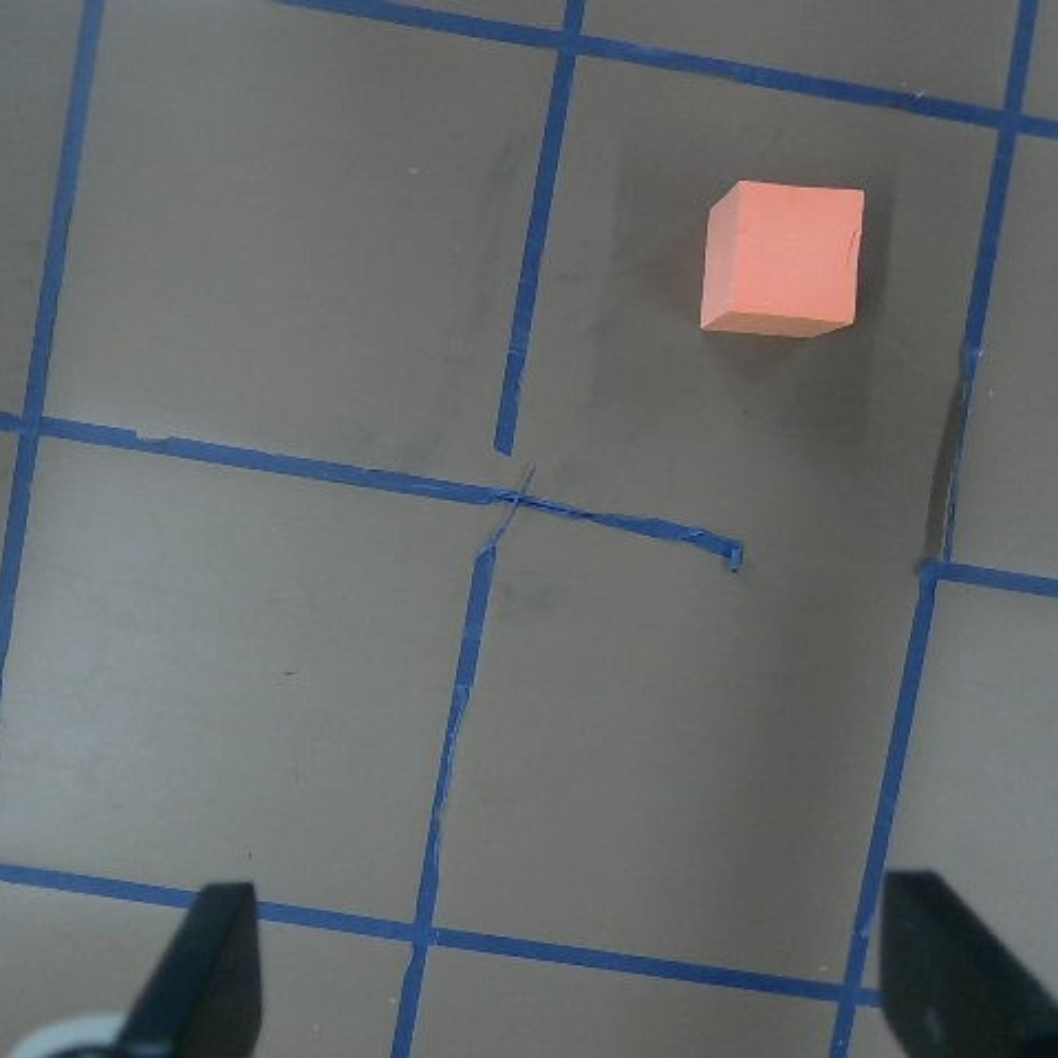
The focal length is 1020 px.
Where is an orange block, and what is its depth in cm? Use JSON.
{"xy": [783, 243], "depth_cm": 47.9}
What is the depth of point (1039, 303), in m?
0.544
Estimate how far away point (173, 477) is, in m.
0.536
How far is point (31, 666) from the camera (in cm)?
54.0
